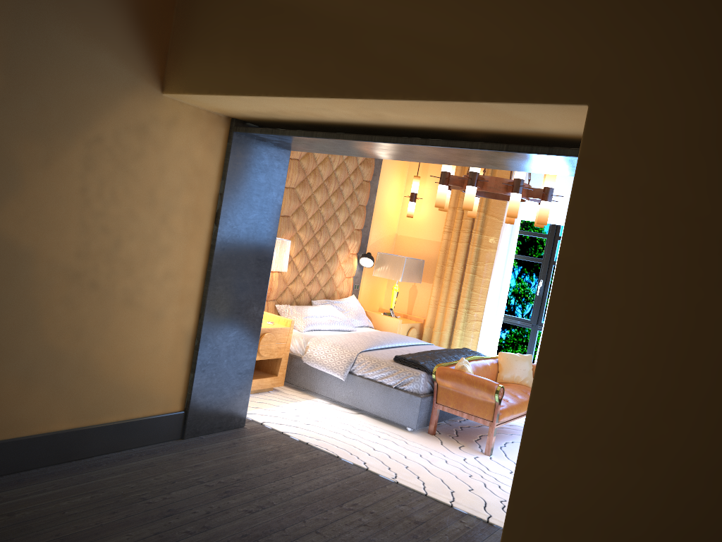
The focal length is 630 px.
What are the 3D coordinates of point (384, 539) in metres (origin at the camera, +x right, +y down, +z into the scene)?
(0.13, 1.38, 3.37)

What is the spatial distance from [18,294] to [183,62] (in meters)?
1.57

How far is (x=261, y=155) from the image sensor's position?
172 inches

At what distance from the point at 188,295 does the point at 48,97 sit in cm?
147

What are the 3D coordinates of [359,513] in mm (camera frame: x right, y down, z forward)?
(-10, 1332, 3635)

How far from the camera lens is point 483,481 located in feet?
14.7

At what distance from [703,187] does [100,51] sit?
9.73 feet

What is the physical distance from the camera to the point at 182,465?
12.7 ft

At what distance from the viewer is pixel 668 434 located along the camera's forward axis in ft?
6.91

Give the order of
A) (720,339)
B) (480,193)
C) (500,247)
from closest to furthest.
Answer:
(720,339)
(480,193)
(500,247)

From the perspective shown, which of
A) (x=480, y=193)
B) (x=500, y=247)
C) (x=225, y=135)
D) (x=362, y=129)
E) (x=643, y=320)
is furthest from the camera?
(x=500, y=247)

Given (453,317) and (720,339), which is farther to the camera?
(453,317)

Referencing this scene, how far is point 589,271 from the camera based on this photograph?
2273 mm

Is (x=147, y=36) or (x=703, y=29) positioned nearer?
(x=703, y=29)

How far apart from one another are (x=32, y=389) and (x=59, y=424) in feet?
0.95

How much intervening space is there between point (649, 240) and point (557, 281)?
13.7 inches

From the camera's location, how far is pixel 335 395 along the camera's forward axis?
18.9 feet

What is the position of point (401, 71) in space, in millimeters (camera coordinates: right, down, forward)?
(179, -937, 2758)

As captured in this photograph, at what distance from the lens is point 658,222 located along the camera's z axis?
2149 millimetres

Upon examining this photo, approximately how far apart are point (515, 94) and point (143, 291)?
2509 millimetres

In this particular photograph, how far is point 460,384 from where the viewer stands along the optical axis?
5.20m

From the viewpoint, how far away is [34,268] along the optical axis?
10.7 feet

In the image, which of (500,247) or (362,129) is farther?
(500,247)
